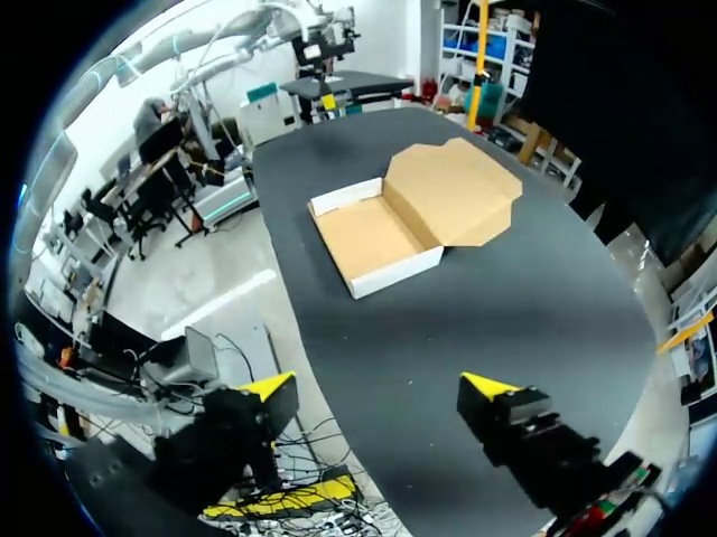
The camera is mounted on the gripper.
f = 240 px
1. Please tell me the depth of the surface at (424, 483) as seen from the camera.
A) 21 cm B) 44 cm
A
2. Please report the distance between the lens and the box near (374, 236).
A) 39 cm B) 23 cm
A
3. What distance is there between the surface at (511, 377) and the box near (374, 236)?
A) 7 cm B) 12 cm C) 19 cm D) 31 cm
D
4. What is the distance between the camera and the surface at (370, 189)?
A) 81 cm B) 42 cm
B
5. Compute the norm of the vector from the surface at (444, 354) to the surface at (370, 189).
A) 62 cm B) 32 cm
B
